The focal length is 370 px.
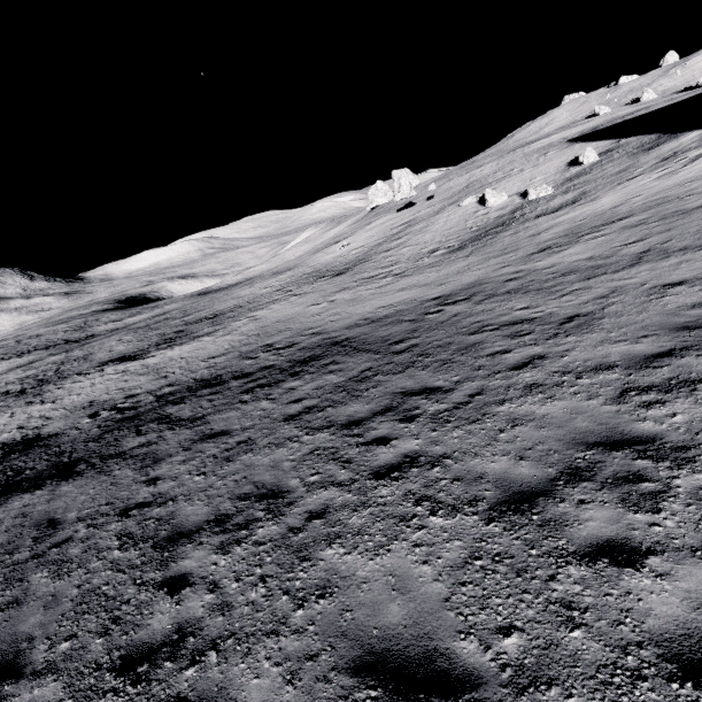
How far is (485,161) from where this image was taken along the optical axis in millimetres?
59330

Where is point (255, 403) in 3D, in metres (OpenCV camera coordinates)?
(-3.08, 1.69, 11.81)

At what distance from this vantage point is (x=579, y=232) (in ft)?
54.0

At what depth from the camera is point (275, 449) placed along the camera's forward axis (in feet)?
27.9

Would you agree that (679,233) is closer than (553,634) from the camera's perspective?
No

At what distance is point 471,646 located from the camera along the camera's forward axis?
3588mm

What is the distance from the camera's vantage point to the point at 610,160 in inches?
998

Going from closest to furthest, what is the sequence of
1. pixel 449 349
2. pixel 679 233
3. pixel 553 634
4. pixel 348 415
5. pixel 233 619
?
pixel 553 634 → pixel 233 619 → pixel 348 415 → pixel 449 349 → pixel 679 233

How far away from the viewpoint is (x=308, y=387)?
38.2ft

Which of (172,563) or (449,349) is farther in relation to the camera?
(449,349)

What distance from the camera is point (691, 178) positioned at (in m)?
16.3

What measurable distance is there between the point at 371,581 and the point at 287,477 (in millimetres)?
3121

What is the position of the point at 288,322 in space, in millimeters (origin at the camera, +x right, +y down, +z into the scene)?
(-3972, -1840, 23297)

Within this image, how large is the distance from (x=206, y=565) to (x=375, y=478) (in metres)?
2.97

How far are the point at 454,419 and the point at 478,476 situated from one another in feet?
5.65

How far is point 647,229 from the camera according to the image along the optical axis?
13522mm

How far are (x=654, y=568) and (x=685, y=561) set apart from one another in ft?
0.96

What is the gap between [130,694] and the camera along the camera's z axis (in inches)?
163

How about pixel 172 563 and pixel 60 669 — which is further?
pixel 172 563

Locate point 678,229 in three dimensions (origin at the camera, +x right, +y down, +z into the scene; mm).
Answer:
(10929, -4079, 12411)

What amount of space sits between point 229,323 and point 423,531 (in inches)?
1133

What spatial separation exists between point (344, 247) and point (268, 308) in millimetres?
20783

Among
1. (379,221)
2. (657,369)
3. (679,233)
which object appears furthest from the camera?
(379,221)
